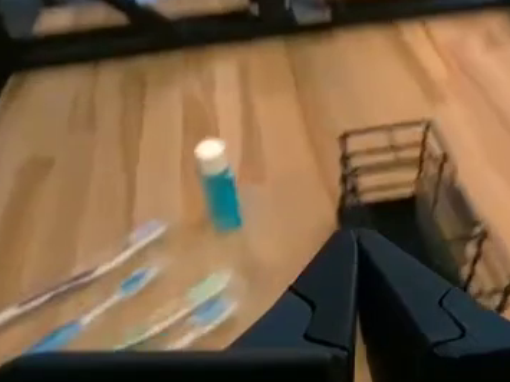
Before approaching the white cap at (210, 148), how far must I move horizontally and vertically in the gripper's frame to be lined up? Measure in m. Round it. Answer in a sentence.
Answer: The in-plane displacement from the gripper axis to the white cap at (210, 148) amounts to 0.09 meters left and 0.05 meters down.
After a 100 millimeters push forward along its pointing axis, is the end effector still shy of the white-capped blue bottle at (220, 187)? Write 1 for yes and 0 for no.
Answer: 1
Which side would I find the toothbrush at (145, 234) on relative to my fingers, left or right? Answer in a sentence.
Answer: The toothbrush at (145, 234) lies to the gripper's left.
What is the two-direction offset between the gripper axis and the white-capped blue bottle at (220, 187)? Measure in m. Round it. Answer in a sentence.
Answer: To line the gripper up with the white-capped blue bottle at (220, 187) in its own frame, it should move 0.09 meters left and 0.09 meters down.
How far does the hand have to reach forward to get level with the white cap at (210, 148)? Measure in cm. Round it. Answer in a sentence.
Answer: Counting only the direction the gripper points, the white cap at (210, 148) is ahead of the jaw tips by 25 centimeters.
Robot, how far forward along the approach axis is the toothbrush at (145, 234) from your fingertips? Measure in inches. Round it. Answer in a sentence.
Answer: Ignoring sideways offset, the toothbrush at (145, 234) is ahead of the fingertips along the gripper's pointing direction by 11 inches.
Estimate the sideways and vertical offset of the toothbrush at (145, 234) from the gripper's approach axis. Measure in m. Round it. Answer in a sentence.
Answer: In the tool frame, pointing the fingers straight at the toothbrush at (145, 234) calls for a shift of 0.16 meters left and 0.14 meters down.
